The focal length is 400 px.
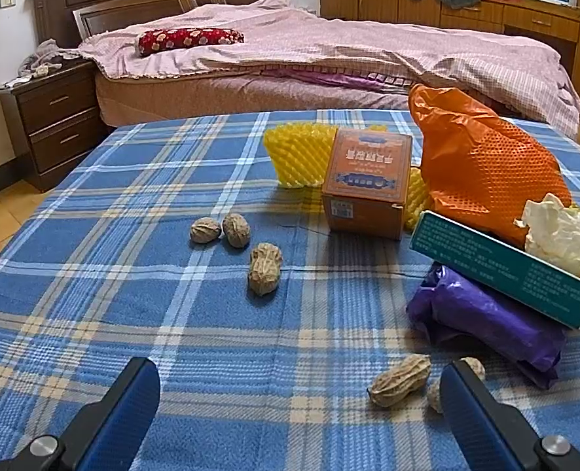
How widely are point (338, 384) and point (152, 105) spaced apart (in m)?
1.512

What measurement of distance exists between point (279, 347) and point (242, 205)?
0.427 feet

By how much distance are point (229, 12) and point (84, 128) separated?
1.136 meters

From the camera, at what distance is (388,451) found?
0.125 meters

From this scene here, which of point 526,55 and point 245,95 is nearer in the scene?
point 245,95

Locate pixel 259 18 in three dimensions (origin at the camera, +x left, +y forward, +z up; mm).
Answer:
(189, 2172, 1307)

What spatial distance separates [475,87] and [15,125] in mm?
1820

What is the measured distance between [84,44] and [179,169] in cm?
182.3

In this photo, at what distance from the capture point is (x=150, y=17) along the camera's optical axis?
1982mm

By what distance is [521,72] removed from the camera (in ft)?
2.530

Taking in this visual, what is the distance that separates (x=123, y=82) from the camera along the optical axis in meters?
1.481

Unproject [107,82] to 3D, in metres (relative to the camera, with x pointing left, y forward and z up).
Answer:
(0.799, 1.549, 0.675)

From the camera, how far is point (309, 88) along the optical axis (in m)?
1.050

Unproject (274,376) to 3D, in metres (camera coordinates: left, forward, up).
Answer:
(0.006, 0.157, -0.057)

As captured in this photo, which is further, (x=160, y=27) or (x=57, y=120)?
(x=160, y=27)

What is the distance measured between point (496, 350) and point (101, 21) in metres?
2.276

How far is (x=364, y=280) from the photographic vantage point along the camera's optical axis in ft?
0.671

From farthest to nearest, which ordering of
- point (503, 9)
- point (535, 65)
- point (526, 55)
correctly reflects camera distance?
point (503, 9) > point (526, 55) > point (535, 65)

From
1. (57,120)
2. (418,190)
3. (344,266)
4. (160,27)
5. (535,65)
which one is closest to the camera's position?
(344,266)

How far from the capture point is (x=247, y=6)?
2.371 m

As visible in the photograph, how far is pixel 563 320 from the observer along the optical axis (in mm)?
132

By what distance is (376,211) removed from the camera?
208 millimetres

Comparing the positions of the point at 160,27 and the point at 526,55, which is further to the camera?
the point at 160,27
